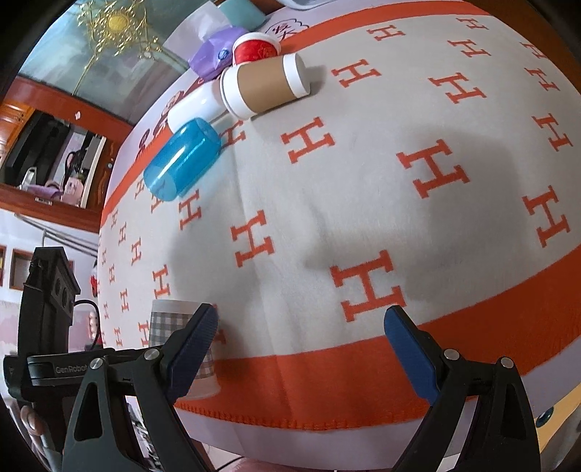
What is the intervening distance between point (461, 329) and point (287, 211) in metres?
0.18

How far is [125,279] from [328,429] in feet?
1.45

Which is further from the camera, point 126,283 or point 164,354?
point 126,283

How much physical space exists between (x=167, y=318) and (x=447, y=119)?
311mm

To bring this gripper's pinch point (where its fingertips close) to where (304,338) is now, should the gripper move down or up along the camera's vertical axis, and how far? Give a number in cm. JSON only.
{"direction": "down", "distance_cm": 3.7}

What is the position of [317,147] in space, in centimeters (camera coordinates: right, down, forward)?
(1.6, -9.8, 19.9)

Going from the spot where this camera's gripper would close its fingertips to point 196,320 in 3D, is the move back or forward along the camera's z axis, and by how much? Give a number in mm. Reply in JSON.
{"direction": "back", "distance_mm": 32}

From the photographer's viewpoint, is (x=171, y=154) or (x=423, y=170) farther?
(x=171, y=154)

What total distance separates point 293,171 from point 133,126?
841mm

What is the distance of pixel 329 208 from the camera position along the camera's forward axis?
184 mm

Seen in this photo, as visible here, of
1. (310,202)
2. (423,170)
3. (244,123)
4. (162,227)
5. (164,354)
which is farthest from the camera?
(162,227)

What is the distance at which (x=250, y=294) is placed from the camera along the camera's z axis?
204mm

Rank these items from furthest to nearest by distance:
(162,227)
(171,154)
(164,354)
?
(162,227) → (171,154) → (164,354)

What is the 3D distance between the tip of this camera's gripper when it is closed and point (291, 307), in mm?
57

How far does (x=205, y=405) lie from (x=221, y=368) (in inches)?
2.91

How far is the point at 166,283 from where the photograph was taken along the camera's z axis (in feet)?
0.89

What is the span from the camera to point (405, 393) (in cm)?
13.1

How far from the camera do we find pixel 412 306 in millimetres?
143

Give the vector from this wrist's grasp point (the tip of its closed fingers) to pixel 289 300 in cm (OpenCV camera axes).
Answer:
(-1.0, 0.6, 5.7)

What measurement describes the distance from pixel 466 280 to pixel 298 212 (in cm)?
15.0

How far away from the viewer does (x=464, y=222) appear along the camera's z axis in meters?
0.13

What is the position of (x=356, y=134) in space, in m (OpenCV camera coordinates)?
(0.052, -0.107, 0.184)

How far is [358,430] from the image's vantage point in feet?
0.45

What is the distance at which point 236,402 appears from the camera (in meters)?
0.19

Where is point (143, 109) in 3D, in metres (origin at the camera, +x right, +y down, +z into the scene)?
(-0.581, -0.519, 0.548)

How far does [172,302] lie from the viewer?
17.3cm

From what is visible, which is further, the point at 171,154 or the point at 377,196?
the point at 171,154
